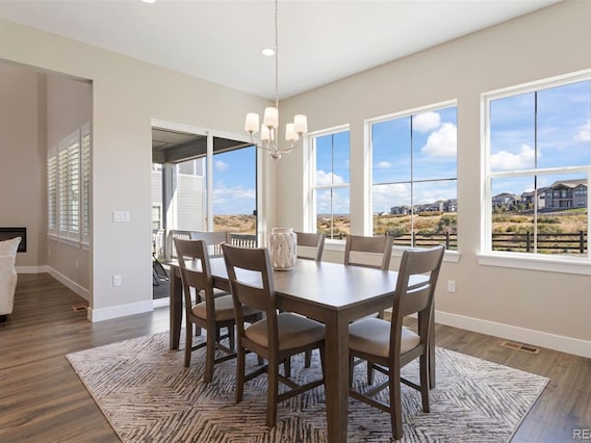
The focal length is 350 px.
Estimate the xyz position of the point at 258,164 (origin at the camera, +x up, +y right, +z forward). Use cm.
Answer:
(88, -57, 549)

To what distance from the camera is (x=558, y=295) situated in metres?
2.89

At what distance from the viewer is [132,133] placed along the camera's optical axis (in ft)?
13.6

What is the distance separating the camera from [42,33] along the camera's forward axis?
11.6 ft

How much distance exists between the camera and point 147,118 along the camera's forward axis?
4.24m

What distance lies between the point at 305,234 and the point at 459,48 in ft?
8.00

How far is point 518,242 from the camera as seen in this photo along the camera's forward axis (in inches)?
128

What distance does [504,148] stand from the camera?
3315 millimetres

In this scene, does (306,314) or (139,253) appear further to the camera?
(139,253)

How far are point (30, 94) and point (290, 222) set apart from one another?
5930mm

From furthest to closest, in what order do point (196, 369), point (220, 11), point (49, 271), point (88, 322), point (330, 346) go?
point (49, 271), point (88, 322), point (220, 11), point (196, 369), point (330, 346)

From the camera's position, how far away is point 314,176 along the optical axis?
5.18 metres

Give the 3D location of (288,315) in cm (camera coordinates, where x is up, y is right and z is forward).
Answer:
(-62, -4, 234)

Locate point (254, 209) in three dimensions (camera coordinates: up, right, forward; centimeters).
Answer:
(19, -63, 549)

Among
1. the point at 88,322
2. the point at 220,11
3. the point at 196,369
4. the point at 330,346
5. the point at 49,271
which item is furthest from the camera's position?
the point at 49,271

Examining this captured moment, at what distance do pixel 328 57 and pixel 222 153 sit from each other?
6.60ft

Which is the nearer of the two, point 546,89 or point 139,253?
point 546,89

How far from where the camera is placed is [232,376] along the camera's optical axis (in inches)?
99.1

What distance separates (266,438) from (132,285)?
2944mm

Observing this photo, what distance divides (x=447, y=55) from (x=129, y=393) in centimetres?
407

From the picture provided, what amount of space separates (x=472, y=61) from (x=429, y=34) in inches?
19.9

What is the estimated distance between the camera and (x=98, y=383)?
244 centimetres

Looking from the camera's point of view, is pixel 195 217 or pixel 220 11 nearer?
pixel 220 11
